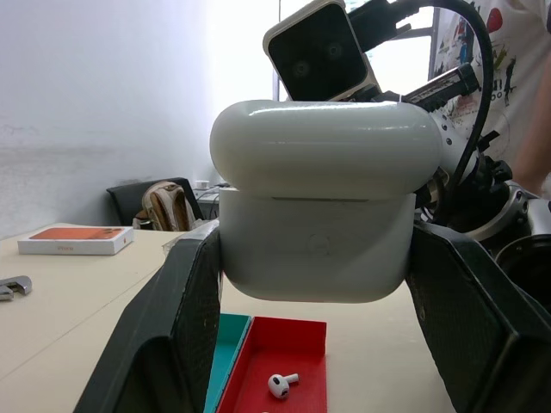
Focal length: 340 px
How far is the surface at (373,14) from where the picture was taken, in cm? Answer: Close to 16.3cm.
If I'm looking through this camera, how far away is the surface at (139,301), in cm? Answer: Approximately 6.5cm.
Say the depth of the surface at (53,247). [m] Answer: About 0.678m from the camera.
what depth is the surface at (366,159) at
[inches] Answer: Estimated at 2.8in.
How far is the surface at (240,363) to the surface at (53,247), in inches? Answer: approx 22.2in
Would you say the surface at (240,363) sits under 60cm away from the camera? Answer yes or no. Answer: yes
